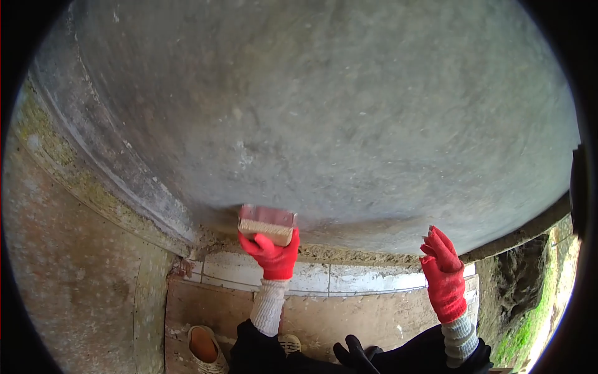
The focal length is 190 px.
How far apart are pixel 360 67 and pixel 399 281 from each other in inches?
26.75

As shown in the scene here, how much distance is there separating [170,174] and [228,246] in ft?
1.134

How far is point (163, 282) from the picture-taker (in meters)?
0.431

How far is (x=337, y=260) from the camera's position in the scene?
0.553 meters

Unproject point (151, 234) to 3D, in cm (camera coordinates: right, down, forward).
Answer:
(-28.6, 8.4, 29.7)

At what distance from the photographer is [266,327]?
307 mm

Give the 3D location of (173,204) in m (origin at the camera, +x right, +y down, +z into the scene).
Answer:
(-0.255, 0.024, 0.347)

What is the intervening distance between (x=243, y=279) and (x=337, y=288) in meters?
0.292

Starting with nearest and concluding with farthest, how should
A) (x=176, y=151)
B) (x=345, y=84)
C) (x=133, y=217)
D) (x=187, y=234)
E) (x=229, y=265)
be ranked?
1. (x=345, y=84)
2. (x=176, y=151)
3. (x=133, y=217)
4. (x=187, y=234)
5. (x=229, y=265)

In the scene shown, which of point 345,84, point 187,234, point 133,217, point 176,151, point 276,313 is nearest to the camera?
point 345,84

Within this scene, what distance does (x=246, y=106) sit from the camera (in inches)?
5.45

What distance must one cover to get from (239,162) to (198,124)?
0.066m

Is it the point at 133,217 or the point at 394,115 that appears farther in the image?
the point at 133,217

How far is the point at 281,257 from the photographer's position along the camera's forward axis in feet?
1.200

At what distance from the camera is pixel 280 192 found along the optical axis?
0.259m

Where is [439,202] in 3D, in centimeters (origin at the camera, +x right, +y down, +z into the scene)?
(21.6, 1.4, 22.3)

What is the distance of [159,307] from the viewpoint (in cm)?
38.7

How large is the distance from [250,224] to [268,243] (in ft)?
0.178

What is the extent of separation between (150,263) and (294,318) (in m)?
0.435

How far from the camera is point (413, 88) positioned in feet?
0.327

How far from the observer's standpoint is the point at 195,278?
498 mm

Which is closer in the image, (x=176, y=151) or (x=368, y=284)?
(x=176, y=151)

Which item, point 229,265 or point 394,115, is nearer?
point 394,115
